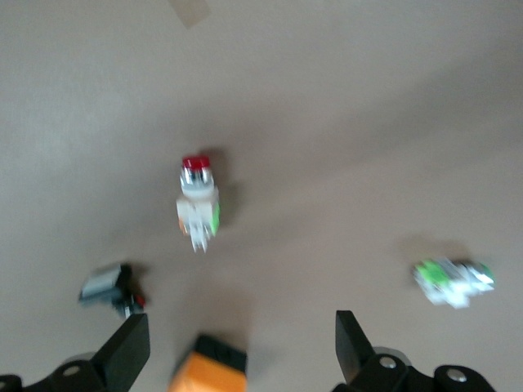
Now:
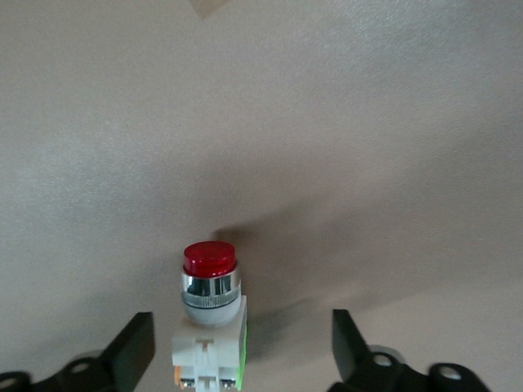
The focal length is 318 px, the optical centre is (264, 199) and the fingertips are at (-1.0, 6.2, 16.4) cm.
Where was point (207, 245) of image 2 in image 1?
[193, 156]
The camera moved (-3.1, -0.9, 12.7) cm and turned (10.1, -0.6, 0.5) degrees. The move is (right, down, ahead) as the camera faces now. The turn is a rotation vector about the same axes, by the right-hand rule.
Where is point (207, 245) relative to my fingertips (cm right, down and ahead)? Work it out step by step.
Same point in image 1: (193, 156)
Lens distortion: small
With the camera's turn undone = (193, 156) rotated by (-10.1, 0.6, -0.5) degrees = (197, 213)
Disparity in y = 213 - 245 = -32 px
Pixels from centre = 213 - 199 = 14 px
Depth = (focal length · move down - pixels from centre · move ahead) / disparity = (318 · (-0.9) - 14 · 12.7) / (-32) = (-286.2 - 177.8) / (-32) = -464 / (-32) = 14.5 cm
Right of the camera = (x - centre x) · depth / focal length = (207 - 264) · 14.5 / 318 = -2.6 cm
Down from the camera = (y - centre y) · depth / focal length = (245 - 199) · 14.5 / 318 = 2.1 cm
From the fingertips = (right, down, depth) - fingertips = (-2.6, 2.1, 14.5) - (-1.0, 6.2, 16.4) = (-1.6, -4.1, -1.9) cm
Would the fingertips close on that exact spot? no
